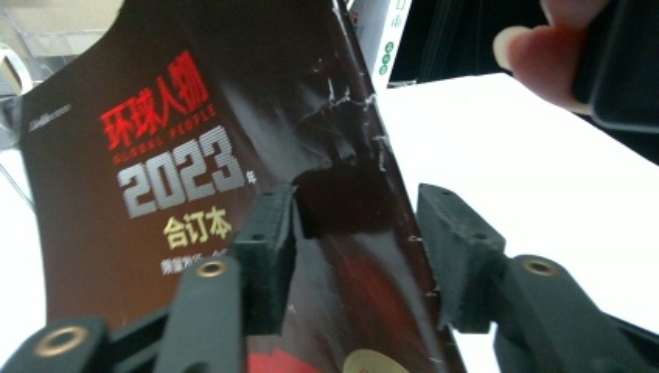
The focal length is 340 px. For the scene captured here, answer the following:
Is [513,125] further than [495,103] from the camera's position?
No

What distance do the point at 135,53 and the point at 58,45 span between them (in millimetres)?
188

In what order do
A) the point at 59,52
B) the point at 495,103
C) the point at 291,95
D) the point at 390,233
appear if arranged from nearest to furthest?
the point at 390,233 → the point at 291,95 → the point at 59,52 → the point at 495,103

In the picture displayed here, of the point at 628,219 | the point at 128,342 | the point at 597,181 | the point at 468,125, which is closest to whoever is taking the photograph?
the point at 128,342

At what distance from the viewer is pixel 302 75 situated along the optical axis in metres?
0.118

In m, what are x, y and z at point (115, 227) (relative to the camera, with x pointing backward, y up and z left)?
(-0.199, -0.024, 0.127)

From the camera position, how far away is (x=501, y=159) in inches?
15.80

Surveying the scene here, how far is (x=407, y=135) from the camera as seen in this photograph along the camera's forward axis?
42.7 centimetres

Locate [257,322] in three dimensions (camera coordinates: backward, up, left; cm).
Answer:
(-7.5, -3.0, 1.6)

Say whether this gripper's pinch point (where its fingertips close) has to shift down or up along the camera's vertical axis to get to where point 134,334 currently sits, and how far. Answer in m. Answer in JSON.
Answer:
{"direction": "down", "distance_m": 0.020}

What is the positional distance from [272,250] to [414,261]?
0.118 feet

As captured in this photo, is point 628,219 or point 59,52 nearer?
point 59,52

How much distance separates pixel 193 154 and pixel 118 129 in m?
0.058

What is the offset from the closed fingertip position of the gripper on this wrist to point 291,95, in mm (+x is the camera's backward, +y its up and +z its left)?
(-9, 41, 23)

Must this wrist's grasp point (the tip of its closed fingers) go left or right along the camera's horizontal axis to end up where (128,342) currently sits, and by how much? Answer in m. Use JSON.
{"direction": "left", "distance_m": 0.046}

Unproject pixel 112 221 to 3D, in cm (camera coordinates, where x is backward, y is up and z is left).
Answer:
(-20.0, -2.1, 12.9)

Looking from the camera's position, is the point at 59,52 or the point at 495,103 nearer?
the point at 59,52

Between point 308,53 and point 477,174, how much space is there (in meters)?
0.318

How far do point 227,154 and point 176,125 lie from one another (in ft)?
0.118

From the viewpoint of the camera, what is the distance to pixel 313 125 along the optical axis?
119 mm

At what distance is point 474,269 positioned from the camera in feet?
0.231

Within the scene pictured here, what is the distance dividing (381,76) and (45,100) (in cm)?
21.4

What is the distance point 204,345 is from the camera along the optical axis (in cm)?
4.9

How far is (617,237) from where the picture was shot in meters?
0.322

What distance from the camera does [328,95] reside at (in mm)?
113

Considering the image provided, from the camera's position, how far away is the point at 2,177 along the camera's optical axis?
32.2cm

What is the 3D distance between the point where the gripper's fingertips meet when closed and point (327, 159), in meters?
0.021
